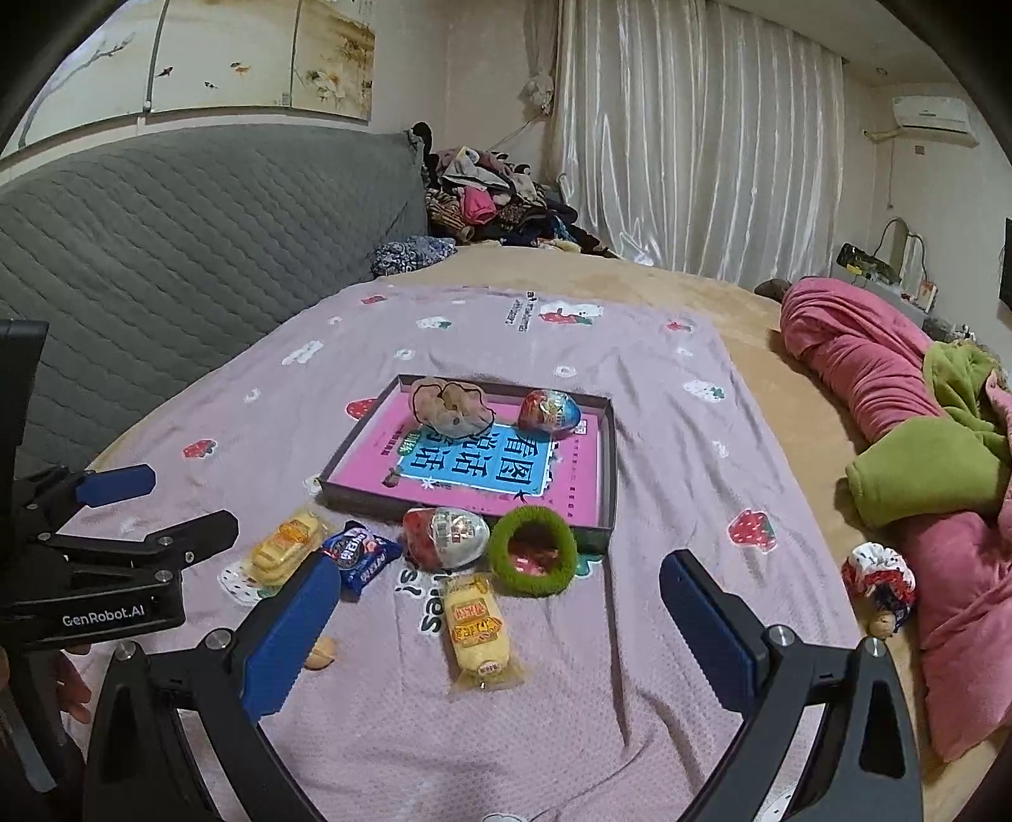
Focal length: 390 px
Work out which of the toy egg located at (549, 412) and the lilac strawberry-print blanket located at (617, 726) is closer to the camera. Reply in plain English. The closer one is the lilac strawberry-print blanket.
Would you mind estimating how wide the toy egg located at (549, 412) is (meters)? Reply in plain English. I'd estimate 0.074 m.
